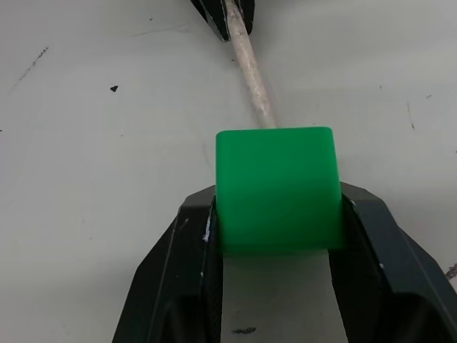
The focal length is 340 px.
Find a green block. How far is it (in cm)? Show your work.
Position in the image: (278, 188)
Opposite edges: (216, 192), (340, 187)
Size in the image = √((340 − 216)² + (192 − 187)²) = 124 px
Real size ≈ 2.8 cm
Distance = focal length × real size ÷ size in the image = 340 × 2.8 ÷ 124 = 7.7 cm
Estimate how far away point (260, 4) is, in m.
0.124
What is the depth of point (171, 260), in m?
0.063
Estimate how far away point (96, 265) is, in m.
0.094
